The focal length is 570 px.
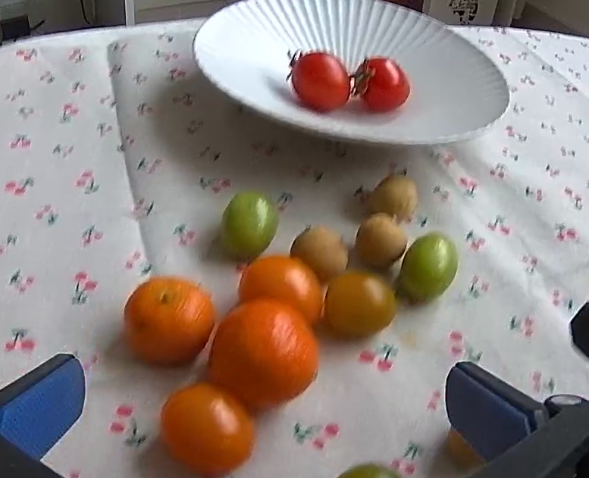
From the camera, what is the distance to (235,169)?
0.327m

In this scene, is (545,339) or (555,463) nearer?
(555,463)

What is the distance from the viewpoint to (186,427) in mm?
186

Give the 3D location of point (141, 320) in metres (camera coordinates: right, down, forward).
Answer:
(-0.060, 0.032, 0.216)

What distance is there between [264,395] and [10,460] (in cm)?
13.6

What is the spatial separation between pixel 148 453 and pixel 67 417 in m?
0.083

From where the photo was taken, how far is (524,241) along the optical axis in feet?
1.025

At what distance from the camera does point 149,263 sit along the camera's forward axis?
0.269m

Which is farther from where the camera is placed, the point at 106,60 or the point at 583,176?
the point at 106,60

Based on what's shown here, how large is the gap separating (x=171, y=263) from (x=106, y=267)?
0.032m

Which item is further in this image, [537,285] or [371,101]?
[371,101]

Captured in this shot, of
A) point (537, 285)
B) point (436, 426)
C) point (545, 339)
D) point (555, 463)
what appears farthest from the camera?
point (537, 285)

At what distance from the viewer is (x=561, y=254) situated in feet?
0.995

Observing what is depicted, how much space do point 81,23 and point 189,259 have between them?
109.0 cm

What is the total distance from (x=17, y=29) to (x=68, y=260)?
1068mm

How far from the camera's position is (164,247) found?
0.277 metres

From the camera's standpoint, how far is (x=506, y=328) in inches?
10.27

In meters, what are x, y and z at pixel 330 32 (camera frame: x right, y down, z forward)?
(0.029, -0.159, 0.417)

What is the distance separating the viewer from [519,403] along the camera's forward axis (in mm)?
103

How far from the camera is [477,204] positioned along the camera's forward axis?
1.089 ft

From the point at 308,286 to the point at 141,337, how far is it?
73 millimetres

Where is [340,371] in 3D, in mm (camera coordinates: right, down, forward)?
(20, 57, 237)

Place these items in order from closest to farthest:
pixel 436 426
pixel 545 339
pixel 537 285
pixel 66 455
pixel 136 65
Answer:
1. pixel 66 455
2. pixel 436 426
3. pixel 545 339
4. pixel 537 285
5. pixel 136 65
